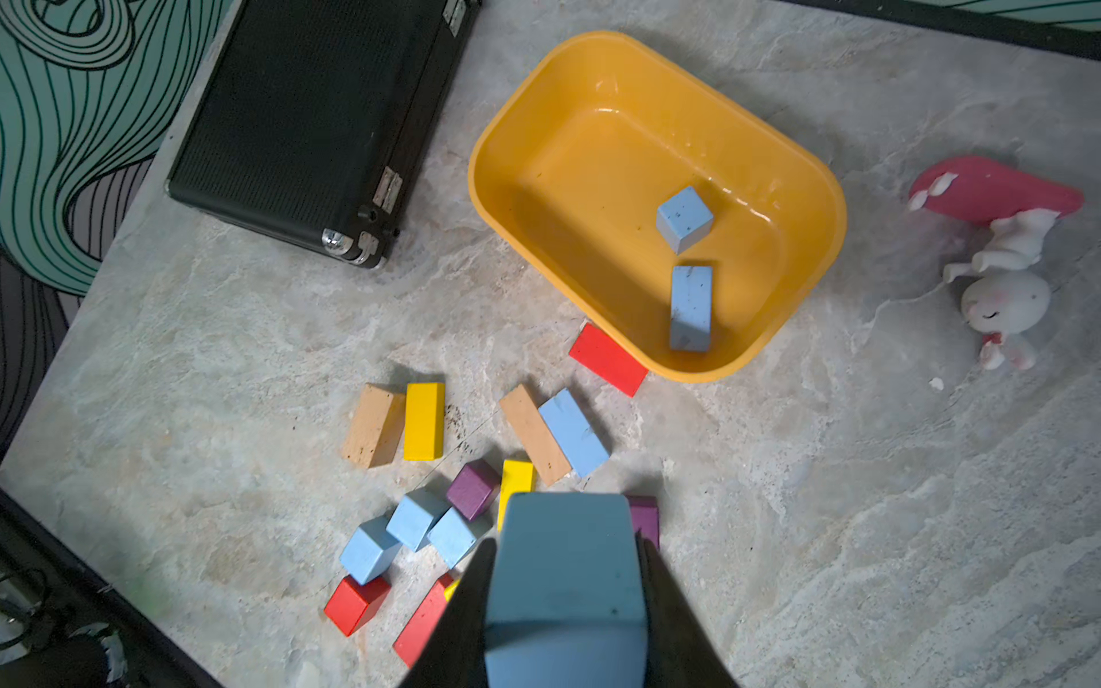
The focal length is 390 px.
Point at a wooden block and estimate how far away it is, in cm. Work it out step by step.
Position in the image: (518, 405)
Edges: (510, 392), (559, 478)
Span in pixels = sqrt((559 - 510)^2 + (478 - 392)^2) = 99 px
Physical span ≈ 7.3 cm
Depth = focal length * physical span / span in pixels = 390 * 7.3 / 99 = 28.8 cm
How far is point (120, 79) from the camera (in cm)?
45.2
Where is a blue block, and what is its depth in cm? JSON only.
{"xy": [578, 442], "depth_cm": 29.6}
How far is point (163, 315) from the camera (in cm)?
41.6
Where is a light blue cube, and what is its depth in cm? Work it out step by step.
Position in the image: (686, 221)
Edges: (669, 200), (699, 240)
Span in pixels = sqrt((699 - 669)^2 + (240 - 200)^2) = 50 px
Physical span ≈ 3.6 cm
Depth = focal length * physical span / span in pixels = 390 * 3.6 / 50 = 28.1 cm
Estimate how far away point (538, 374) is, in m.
0.326
